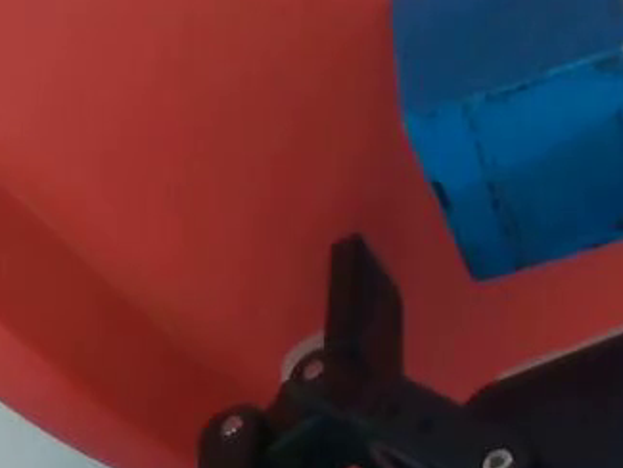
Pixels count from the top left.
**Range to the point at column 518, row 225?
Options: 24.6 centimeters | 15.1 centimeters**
24.6 centimeters

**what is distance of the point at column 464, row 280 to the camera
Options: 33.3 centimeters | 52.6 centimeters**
33.3 centimeters

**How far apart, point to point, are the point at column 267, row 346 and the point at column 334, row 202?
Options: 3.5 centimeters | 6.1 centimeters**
6.1 centimeters

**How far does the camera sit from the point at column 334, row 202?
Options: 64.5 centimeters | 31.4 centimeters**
31.4 centimeters

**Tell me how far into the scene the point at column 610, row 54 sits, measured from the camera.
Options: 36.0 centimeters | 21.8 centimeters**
21.8 centimeters

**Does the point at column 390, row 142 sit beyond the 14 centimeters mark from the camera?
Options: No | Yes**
Yes

